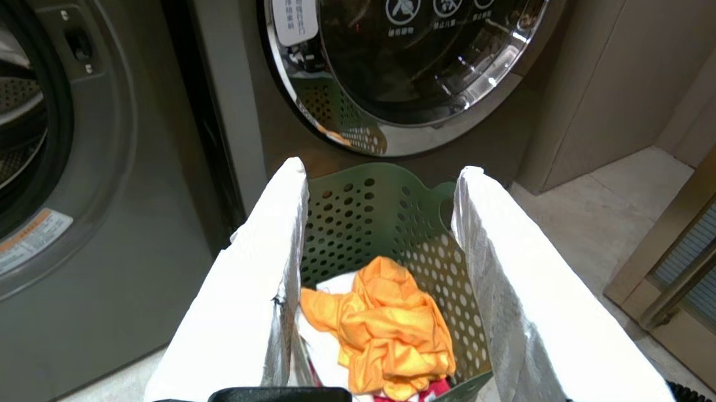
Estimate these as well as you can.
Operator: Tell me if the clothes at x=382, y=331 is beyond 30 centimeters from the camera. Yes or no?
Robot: Yes.
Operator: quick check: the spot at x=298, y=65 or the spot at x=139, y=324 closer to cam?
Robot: spot at x=298, y=65
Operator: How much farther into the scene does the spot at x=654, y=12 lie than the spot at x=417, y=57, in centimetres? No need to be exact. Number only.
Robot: 22
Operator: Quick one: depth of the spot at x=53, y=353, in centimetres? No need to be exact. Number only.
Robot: 64
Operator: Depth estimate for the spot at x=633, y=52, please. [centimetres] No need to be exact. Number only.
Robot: 91
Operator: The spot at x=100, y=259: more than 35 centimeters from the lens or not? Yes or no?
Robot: Yes.
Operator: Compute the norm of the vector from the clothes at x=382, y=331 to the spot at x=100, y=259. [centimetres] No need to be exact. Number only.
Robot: 42
